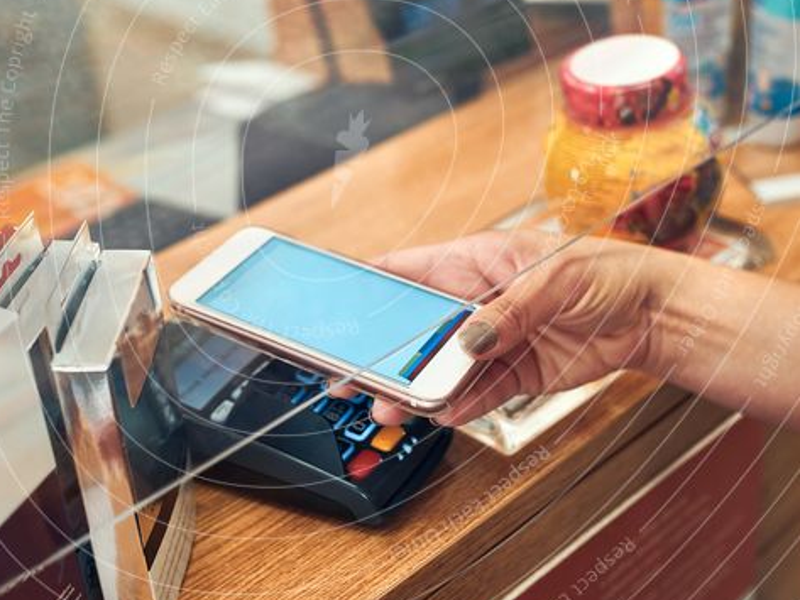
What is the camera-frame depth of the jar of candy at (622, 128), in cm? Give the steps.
Edges: (634, 33), (634, 242)
Real span across the line of sight ≈ 11.5 cm
Span in pixels = 242 - 33 = 209 px
Focal length ≈ 1250 px
Distance from the camera = focal length × real span / span in pixels = 1250 × 11.5 / 209 = 68.8 cm
